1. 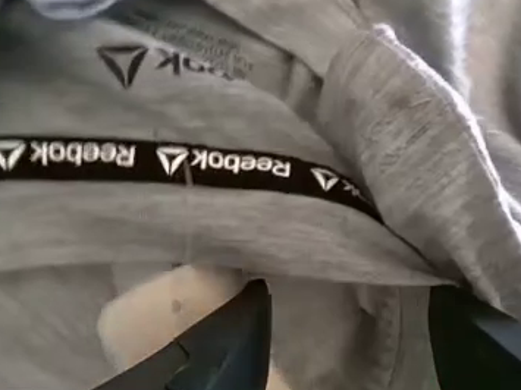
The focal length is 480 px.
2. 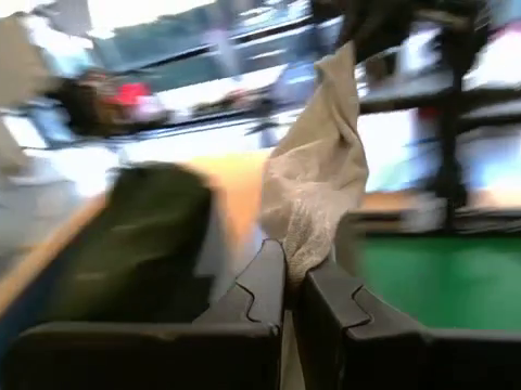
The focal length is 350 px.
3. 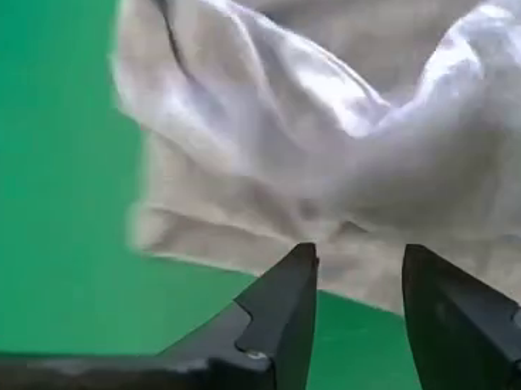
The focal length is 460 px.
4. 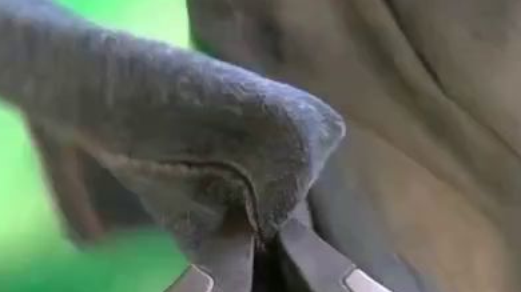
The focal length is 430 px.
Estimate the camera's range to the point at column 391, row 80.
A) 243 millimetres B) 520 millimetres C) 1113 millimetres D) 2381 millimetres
A
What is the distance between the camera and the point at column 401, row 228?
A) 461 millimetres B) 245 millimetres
B
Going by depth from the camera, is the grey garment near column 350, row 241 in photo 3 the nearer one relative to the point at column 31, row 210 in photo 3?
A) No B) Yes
B
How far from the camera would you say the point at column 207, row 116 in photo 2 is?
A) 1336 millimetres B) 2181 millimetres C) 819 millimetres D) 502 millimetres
B
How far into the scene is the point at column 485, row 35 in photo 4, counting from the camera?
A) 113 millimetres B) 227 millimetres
B
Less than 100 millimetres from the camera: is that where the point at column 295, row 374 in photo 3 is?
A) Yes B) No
A
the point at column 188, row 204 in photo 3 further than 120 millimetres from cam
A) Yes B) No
A
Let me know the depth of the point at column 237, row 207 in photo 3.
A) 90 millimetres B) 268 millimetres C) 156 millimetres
C
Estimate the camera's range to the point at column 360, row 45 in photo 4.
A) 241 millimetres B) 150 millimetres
A
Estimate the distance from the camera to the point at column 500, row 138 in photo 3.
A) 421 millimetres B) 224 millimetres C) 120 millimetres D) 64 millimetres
C
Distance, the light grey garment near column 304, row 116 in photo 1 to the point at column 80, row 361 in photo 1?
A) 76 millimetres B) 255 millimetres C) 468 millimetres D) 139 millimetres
A
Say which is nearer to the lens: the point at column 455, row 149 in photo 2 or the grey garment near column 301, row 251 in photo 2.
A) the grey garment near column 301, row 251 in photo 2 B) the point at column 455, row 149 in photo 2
A
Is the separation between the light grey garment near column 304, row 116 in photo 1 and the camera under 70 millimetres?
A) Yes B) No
B
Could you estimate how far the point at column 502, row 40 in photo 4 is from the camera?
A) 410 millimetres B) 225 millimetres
B
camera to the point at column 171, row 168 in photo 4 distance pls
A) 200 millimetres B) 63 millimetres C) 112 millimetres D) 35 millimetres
C
